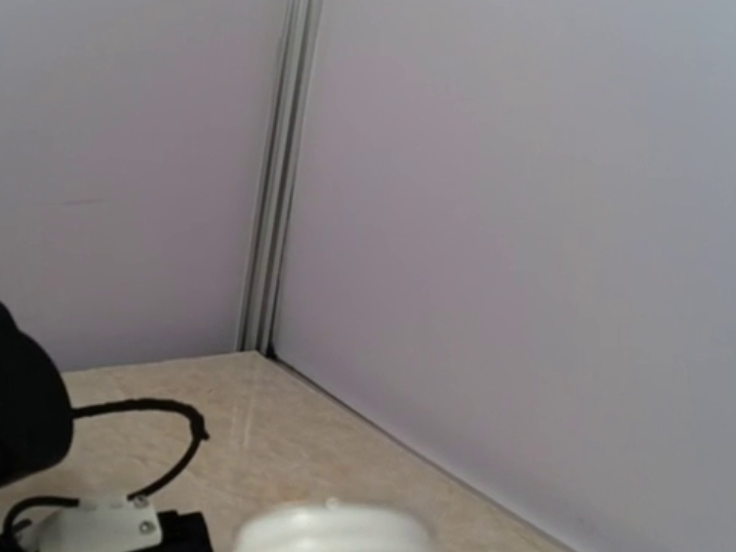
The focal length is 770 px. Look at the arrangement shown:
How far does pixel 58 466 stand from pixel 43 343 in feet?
0.82

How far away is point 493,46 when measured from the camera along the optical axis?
72.0cm

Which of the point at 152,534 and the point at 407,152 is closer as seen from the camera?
the point at 152,534

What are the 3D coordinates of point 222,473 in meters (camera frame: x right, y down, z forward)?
(-0.127, 0.173, 0.656)

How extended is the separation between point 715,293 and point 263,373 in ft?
1.68

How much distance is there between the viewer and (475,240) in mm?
747

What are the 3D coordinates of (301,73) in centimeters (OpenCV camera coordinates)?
(-8.0, -24.6, 92.2)

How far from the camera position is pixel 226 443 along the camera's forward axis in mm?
711

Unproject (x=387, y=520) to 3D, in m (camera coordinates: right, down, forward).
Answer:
(0.002, 0.028, 0.085)

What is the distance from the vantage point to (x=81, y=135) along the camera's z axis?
781 millimetres

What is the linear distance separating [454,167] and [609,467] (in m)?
0.32

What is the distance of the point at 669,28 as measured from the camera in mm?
590

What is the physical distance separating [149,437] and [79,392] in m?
0.12

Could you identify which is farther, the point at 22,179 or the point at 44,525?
the point at 22,179

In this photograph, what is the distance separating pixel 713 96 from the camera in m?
0.57

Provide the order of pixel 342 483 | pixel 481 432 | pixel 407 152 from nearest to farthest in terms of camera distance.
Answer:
1. pixel 342 483
2. pixel 481 432
3. pixel 407 152

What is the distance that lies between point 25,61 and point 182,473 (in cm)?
43.4

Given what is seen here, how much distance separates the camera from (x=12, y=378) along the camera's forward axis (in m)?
0.27

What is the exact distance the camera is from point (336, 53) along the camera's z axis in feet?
2.91

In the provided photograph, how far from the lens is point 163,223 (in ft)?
2.89

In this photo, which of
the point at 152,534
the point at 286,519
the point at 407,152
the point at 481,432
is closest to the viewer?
the point at 286,519

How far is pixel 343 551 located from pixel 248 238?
0.91 m

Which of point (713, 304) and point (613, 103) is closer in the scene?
point (713, 304)
